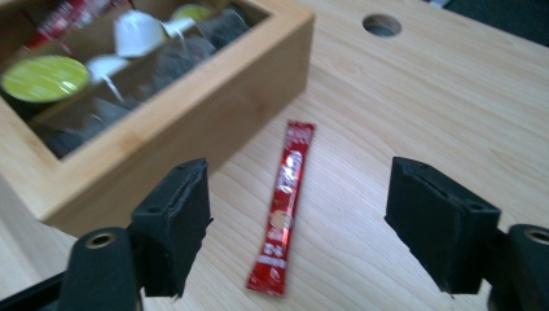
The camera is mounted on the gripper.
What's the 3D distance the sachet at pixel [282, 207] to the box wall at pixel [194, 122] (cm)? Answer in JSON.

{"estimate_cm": 9.3}

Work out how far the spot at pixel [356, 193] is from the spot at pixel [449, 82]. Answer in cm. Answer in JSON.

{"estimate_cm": 17.9}

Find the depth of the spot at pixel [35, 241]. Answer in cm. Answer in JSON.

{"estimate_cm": 21.6}

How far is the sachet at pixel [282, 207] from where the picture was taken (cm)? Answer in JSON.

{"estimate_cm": 22.1}

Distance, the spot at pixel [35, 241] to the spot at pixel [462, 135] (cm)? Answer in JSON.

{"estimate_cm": 37.9}

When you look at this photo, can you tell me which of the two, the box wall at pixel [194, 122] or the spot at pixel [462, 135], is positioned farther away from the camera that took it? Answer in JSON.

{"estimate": "spot at pixel [462, 135]"}

